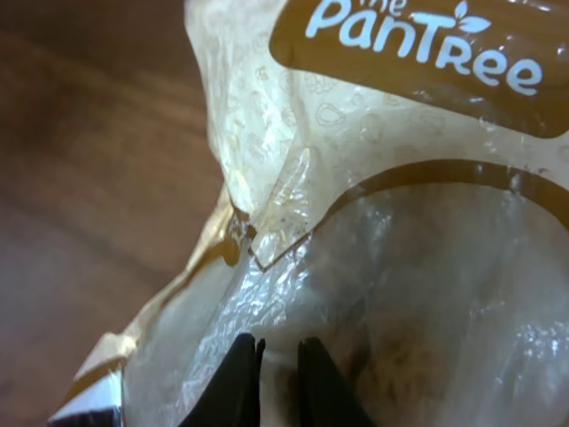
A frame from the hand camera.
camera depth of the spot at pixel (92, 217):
0.182 meters.
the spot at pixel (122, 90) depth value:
0.176 meters.
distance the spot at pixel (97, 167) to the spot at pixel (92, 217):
0.022 meters.
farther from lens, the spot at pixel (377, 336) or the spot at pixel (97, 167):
The spot at pixel (97, 167).
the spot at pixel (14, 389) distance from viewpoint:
0.201 meters.
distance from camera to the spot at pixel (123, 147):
0.175 meters.
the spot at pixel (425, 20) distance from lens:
0.094 meters.
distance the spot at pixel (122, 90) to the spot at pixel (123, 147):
0.025 meters.
